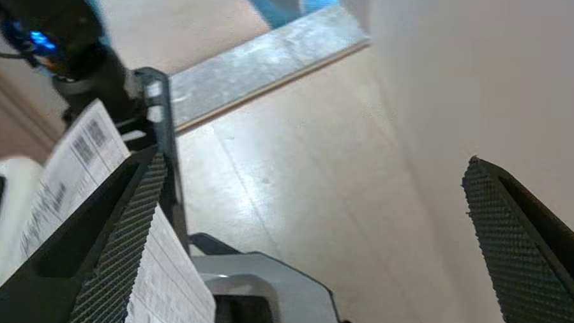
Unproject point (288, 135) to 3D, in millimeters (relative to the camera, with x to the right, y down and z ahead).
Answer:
(5, -73, 1176)

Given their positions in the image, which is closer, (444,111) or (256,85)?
(444,111)

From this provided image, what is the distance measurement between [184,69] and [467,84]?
3.402ft

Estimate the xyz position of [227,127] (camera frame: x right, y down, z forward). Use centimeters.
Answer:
(-17.8, -9.8, 123.6)

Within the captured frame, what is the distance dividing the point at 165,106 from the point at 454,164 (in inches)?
19.30

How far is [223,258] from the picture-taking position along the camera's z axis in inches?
28.76

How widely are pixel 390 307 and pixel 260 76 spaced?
31.39 inches

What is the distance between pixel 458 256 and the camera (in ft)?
2.604

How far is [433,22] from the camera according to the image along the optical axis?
68.9cm

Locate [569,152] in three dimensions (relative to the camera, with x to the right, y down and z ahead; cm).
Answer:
(27.4, -0.8, 40.3)

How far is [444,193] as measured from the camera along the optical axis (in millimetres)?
807

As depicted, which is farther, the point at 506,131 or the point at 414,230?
the point at 414,230

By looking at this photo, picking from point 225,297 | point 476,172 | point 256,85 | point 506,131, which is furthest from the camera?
point 256,85

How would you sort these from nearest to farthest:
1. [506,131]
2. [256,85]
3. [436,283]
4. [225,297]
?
1. [506,131]
2. [225,297]
3. [436,283]
4. [256,85]

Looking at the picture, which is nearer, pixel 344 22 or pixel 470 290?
pixel 470 290

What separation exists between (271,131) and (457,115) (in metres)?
0.621

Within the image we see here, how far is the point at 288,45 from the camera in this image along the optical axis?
1374mm

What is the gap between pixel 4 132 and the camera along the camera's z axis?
3.072 ft

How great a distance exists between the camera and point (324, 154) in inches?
43.87

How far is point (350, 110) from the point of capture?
3.888ft

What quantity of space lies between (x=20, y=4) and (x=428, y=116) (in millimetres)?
682

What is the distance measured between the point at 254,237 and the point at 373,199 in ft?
1.009

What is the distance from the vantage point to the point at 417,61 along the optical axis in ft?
2.665
